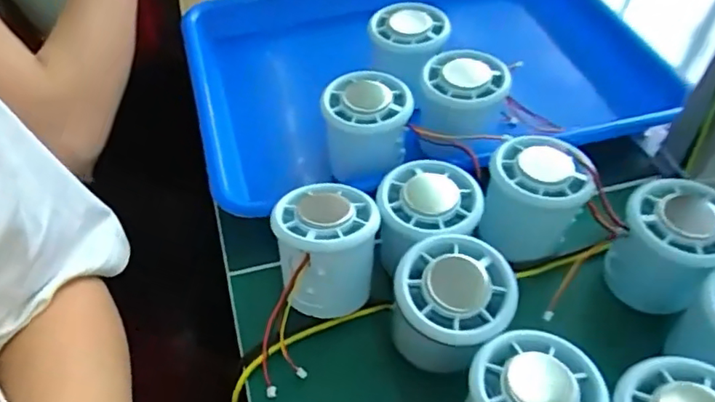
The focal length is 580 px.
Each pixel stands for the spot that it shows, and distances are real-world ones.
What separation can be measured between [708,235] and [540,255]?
0.281ft

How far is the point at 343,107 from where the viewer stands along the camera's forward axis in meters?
0.359

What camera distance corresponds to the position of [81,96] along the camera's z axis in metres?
0.407

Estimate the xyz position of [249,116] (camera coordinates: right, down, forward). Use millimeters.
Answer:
(-107, -82, 567)

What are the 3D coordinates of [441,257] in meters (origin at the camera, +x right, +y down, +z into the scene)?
(0.040, 0.028, 0.281)

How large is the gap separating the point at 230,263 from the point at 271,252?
27 millimetres

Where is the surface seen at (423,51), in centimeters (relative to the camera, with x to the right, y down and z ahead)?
(4.4, -10.0, 40.2)

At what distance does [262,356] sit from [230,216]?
0.294ft

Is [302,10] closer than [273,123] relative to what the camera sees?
Yes

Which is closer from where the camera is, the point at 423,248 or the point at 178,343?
the point at 423,248

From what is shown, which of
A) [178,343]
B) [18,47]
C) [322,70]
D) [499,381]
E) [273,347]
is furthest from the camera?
[178,343]

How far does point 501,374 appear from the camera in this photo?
0.822 feet

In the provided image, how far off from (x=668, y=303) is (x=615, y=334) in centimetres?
4.6

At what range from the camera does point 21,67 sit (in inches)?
15.08

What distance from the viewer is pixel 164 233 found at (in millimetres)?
743

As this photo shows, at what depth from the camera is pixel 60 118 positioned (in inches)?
15.60

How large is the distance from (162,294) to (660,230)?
0.693 meters

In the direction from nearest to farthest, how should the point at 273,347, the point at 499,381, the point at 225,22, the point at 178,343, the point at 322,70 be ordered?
the point at 499,381
the point at 273,347
the point at 225,22
the point at 322,70
the point at 178,343

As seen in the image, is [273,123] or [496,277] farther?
[273,123]

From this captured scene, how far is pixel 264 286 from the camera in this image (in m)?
0.356

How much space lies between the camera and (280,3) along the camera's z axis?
0.505 meters

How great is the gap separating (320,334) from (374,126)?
4.99 inches

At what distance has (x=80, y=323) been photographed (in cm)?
31.4
